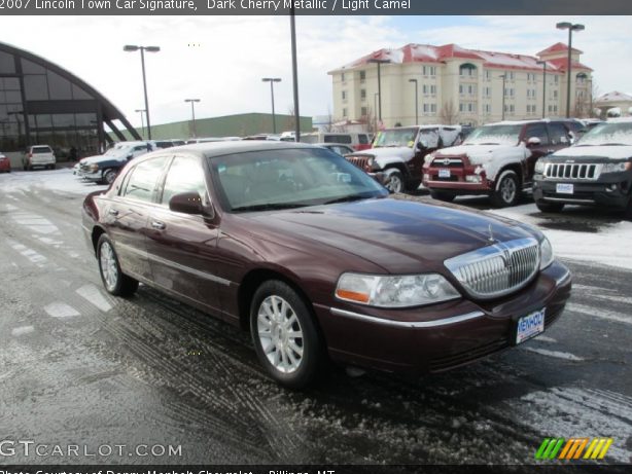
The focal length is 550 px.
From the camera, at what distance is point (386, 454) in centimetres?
285

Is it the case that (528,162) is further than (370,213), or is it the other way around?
(528,162)

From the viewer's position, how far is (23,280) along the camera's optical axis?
688 cm

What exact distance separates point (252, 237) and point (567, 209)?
373 inches

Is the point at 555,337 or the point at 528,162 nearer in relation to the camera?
the point at 555,337

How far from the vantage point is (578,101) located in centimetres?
6751

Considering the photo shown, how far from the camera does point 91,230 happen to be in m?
6.22

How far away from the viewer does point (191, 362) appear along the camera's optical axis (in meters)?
4.11

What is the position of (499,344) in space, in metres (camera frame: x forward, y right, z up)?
(3.15, 1.04, -0.61)

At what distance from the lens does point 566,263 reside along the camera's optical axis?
683 centimetres

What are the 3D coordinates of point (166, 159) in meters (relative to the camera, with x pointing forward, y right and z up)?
(5.03, -1.36, 0.70)

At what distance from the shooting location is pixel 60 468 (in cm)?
284

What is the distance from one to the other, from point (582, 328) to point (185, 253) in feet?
10.7

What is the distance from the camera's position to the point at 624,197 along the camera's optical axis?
9221mm

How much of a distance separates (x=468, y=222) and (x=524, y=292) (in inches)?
23.0

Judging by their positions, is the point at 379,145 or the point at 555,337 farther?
the point at 379,145

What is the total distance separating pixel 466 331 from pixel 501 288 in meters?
0.45

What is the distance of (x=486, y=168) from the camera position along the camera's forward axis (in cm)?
1135

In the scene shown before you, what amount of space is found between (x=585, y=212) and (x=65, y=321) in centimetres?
951

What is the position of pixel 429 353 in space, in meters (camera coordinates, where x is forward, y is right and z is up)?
(2.93, 0.60, -0.62)

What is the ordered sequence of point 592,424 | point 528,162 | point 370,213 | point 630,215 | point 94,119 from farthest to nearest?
1. point 94,119
2. point 528,162
3. point 630,215
4. point 370,213
5. point 592,424

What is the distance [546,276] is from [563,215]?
24.9 ft

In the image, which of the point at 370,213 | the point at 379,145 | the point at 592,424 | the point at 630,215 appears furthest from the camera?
the point at 379,145
